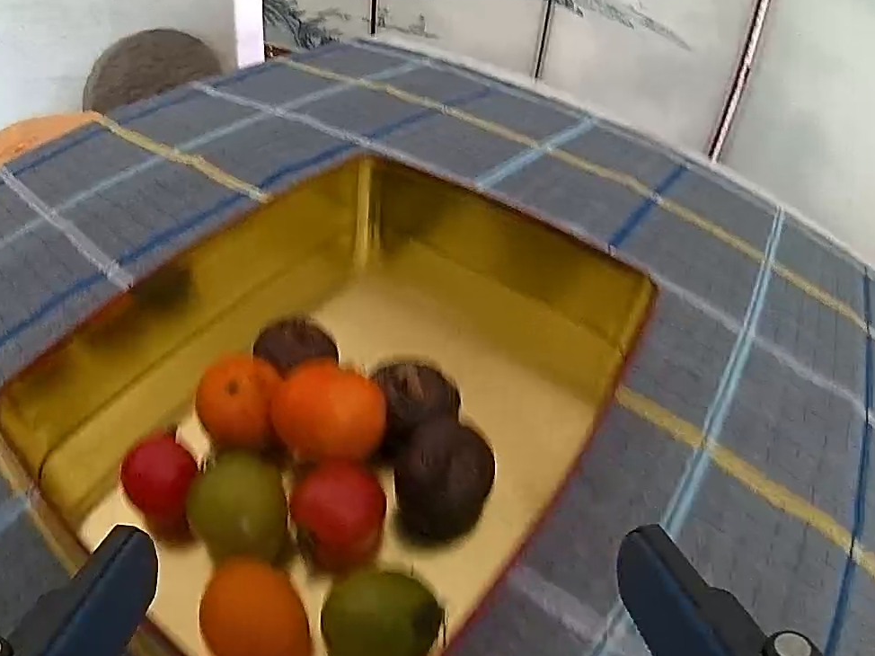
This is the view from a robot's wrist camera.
For it to be horizontally centred in the picture, the orange @ (254, 617) would have to travel to the right.
The dark round fruit @ (444, 472) reaches the orange @ (254, 617) after moving, by the camera's directions, 0.057m to the left, 0.038m down and 0.033m back.
